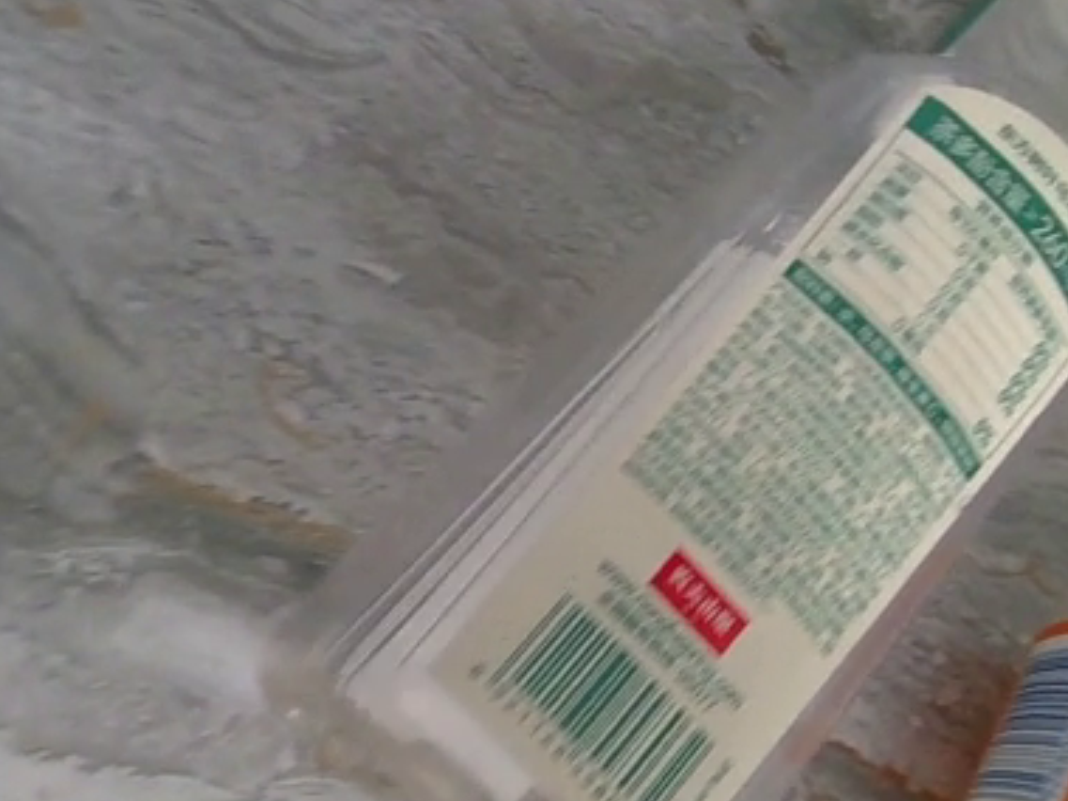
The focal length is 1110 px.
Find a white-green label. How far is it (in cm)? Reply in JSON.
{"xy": [691, 588], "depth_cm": 12.9}
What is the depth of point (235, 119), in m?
0.186
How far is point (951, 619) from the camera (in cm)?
21.6
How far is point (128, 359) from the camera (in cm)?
17.9
